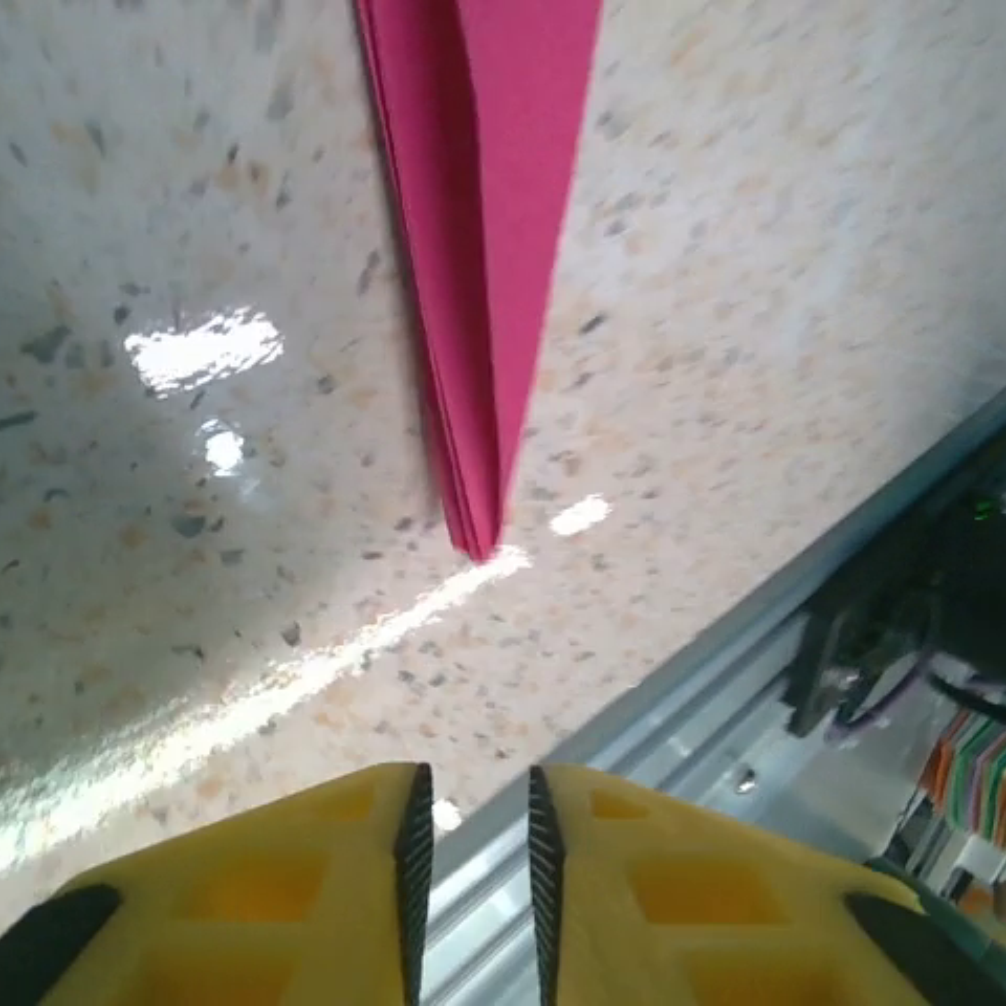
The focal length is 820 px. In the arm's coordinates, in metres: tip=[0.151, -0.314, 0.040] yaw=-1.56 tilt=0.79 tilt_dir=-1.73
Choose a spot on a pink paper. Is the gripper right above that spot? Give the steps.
Pink paper: pixel (476, 78)
Spot straight below the gripper: (311, 654)
Gap right in the image ~ 0.031 m
Gap up in the image ~ 0.069 m
Image right, in the arm's axes = (cos(yaw), sin(yaw)) = (cos(-1.56), sin(-1.56)) = (0.011, -1.000)
Image up, in the arm's axes = (-sin(yaw), cos(yaw)) = (1.000, 0.011)
Move = gap right * image right + gap up * image up = 0.031 * (0.011, -1.000) + 0.069 * (1.000, 0.011) = (0.069, -0.030) m
Target = tip + move = (0.151, -0.314) + (0.069, -0.030) = (0.220, -0.344) m
Distance to move = sqrt(0.069**2 + (-0.030)**2) = 0.075 m
Lined up (within 0.02 m)? 0.075 >= 0.02, so no
